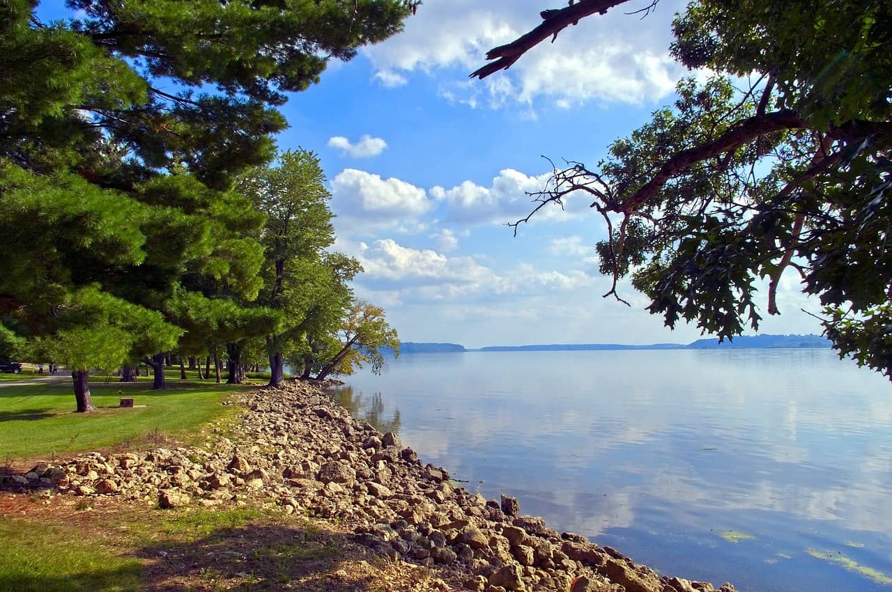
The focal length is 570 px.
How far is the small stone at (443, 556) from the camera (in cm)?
646.5
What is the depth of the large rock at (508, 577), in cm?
591.4
